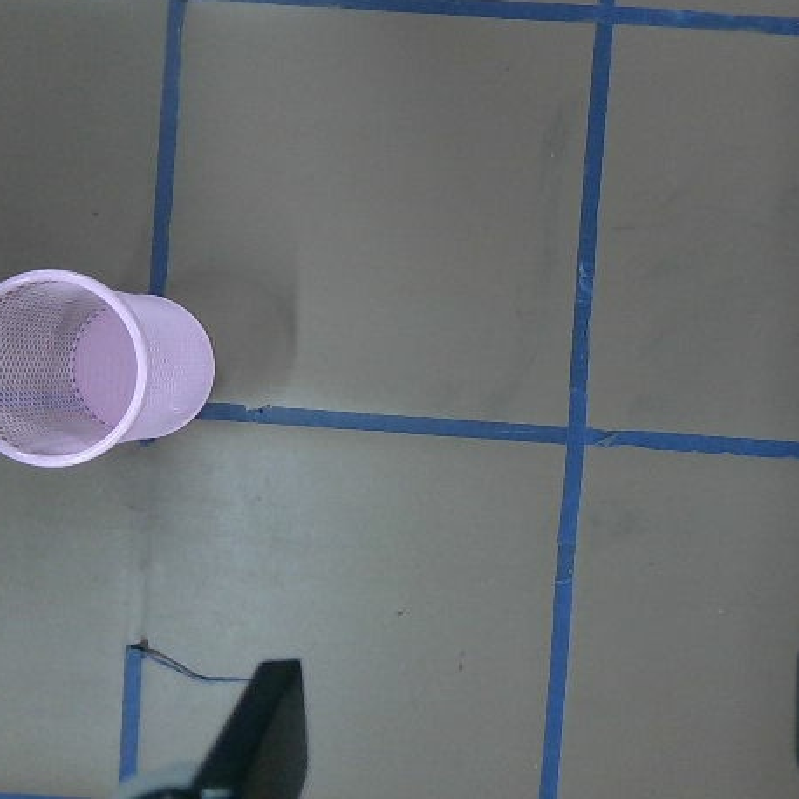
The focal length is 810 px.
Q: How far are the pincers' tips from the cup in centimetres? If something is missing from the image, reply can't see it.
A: 39.9
